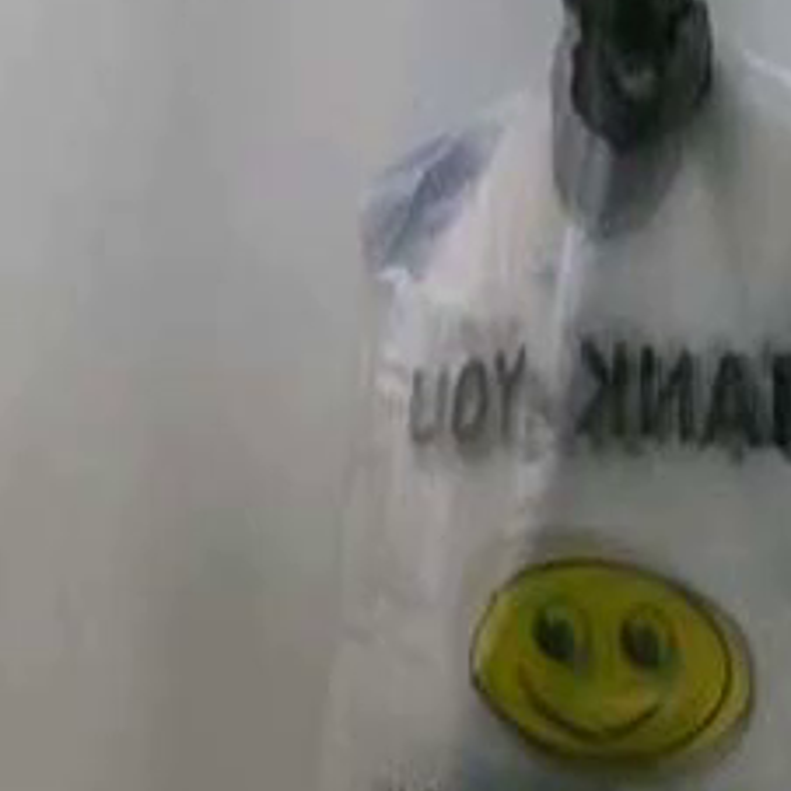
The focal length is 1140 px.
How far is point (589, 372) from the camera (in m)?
0.479
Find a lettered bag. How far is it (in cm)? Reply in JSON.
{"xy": [694, 673], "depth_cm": 46.1}
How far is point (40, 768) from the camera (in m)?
0.791
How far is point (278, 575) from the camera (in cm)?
65.6
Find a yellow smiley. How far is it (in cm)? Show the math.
Pixel: (617, 666)
Edge pixels: (474, 661), (747, 661)
Span in the image = 747 - 474 = 273 px
Physical span: about 11.1 cm
Depth = focal length * physical span / span in the image = 1140 * 11.1 / 273 = 46.4 cm
